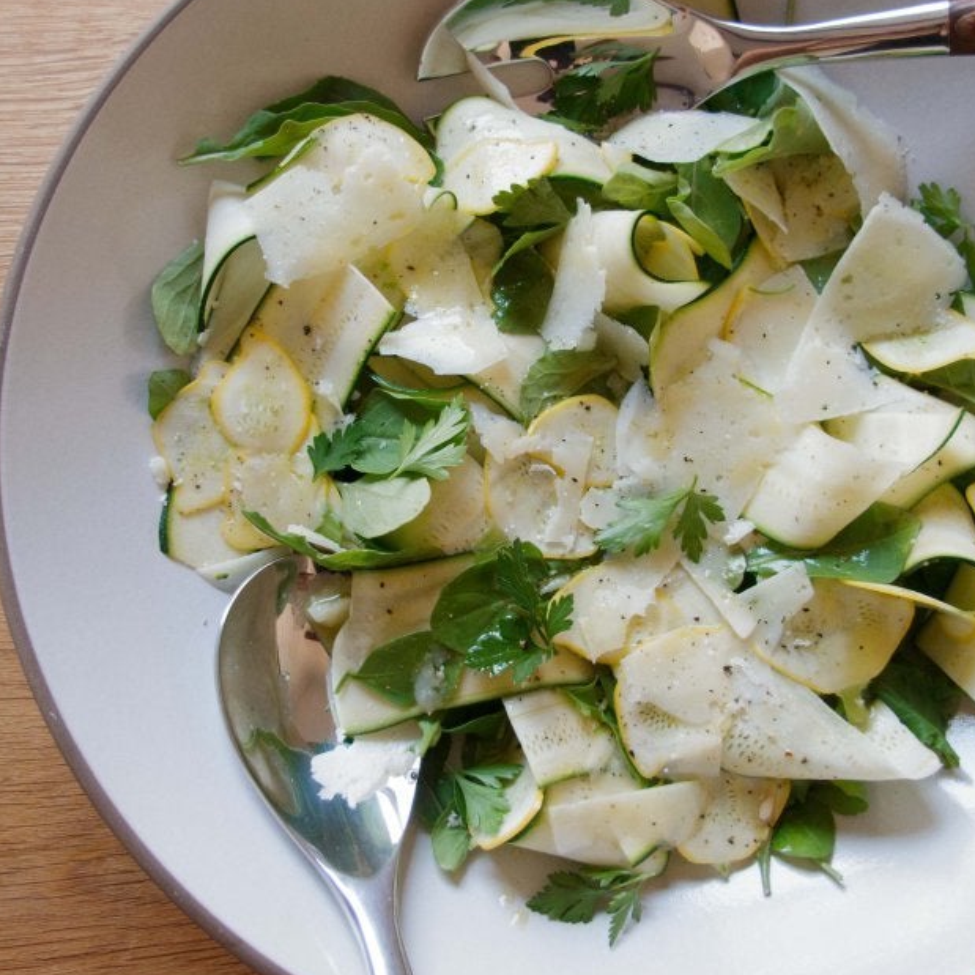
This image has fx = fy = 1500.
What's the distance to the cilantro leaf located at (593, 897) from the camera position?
approximately 35.7 centimeters
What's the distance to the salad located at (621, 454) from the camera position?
approximately 36.4 centimeters
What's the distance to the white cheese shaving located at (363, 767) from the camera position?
approximately 35.9 centimeters
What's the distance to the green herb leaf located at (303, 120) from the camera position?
approximately 37.4 centimeters
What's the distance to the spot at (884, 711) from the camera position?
approximately 36.6 centimeters
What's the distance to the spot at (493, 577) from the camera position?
approximately 35.8 centimeters
